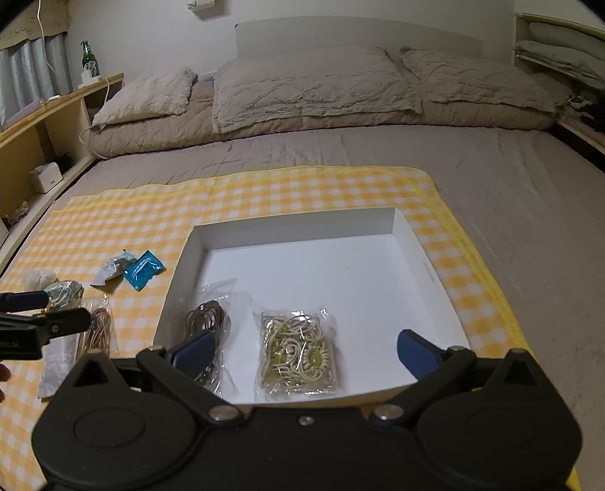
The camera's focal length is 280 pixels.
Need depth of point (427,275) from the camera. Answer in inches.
13.1 inches
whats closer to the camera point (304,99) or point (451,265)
Point (451,265)
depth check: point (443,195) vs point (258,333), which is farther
Point (443,195)
